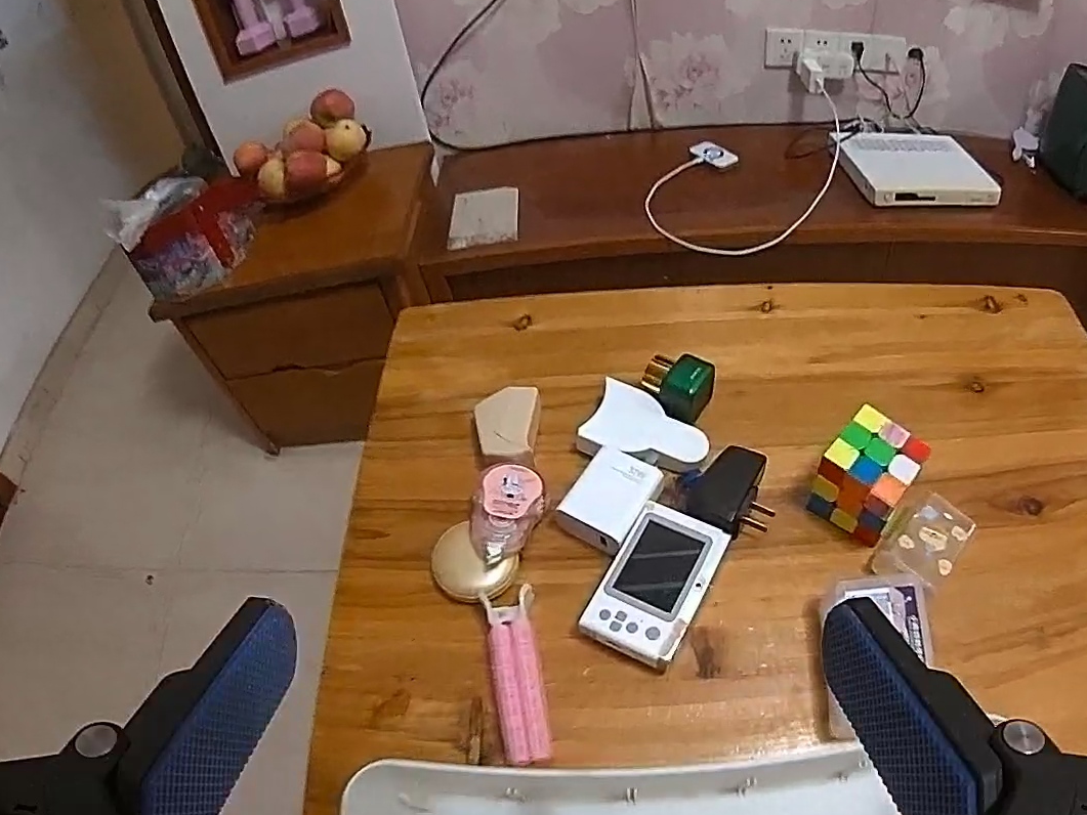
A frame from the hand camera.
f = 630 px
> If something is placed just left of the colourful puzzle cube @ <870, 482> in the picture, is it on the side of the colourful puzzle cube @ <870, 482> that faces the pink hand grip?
yes
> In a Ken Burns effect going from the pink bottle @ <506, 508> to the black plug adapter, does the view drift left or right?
right
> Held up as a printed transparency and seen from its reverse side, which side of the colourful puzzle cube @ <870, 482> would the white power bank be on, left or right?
right
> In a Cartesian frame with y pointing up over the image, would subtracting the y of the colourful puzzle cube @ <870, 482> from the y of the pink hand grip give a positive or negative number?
negative
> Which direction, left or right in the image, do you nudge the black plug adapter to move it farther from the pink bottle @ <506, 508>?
right
